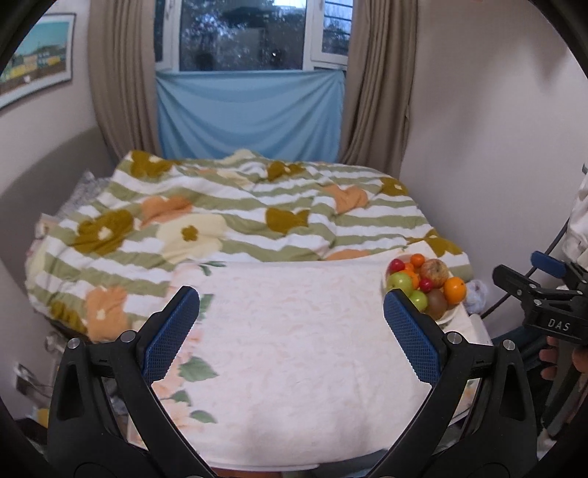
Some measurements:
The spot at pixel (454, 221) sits 3.1 ft from the camera.
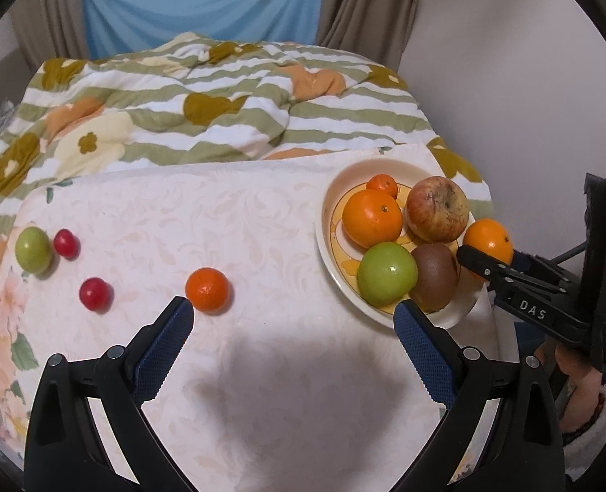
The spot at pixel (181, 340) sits 0.3 ft from the camera.
